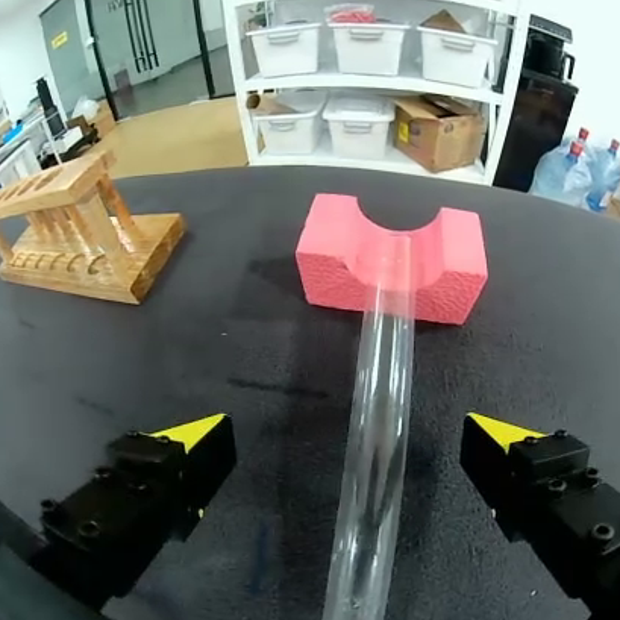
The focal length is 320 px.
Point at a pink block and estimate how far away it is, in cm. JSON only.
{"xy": [337, 252], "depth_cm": 13.3}
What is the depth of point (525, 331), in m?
0.154
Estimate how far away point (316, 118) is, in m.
1.269
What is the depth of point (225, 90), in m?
2.594
